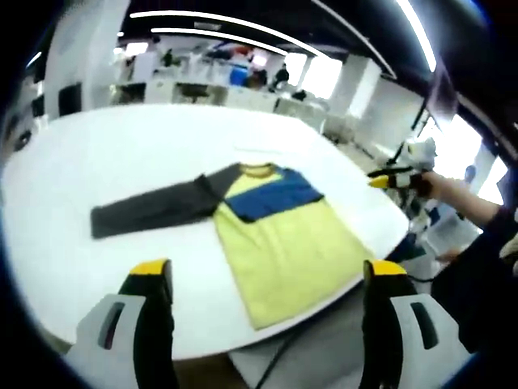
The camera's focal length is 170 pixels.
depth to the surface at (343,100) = 375.9 centimetres
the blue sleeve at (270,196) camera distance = 47.1 centimetres
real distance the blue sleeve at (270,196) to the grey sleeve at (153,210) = 30.2 centimetres
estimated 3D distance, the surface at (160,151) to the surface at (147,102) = 197.3 centimetres
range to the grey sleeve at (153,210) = 31.3 centimetres
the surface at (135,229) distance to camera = 26.3 centimetres
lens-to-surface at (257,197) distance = 45.0 centimetres
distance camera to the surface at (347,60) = 327.3 centimetres
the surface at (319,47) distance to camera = 396.0 centimetres
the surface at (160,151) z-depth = 47.5 centimetres
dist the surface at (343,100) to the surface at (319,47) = 230.7 centimetres
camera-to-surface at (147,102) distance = 164.3 centimetres
